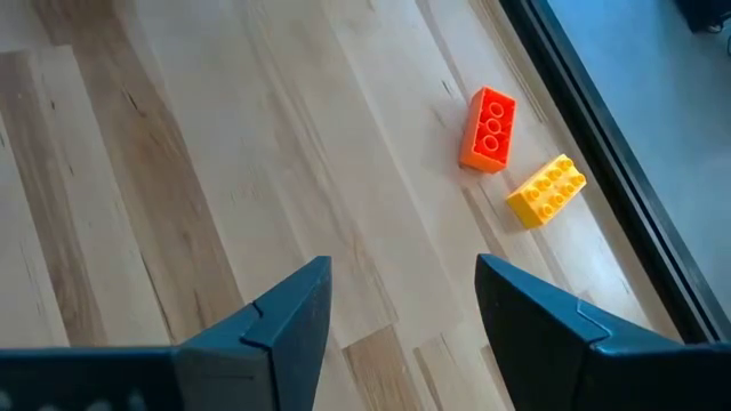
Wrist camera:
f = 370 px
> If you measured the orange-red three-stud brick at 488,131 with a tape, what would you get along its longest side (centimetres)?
6.9 centimeters
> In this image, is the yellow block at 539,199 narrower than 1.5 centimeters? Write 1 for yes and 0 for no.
0
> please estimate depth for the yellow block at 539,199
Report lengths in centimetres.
29.7 centimeters
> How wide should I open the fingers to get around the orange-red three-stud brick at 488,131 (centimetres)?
3.7 centimeters
